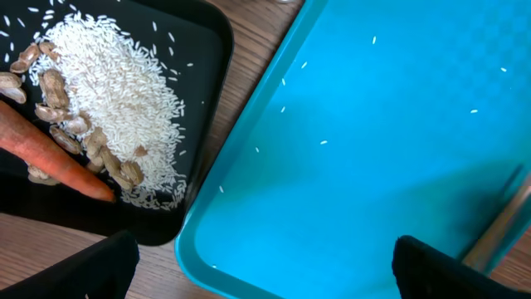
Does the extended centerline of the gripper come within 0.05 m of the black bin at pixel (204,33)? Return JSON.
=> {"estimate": false}
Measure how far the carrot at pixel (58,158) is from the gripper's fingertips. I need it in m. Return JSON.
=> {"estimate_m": 0.203}
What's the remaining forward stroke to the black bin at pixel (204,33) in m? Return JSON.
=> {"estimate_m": 0.161}
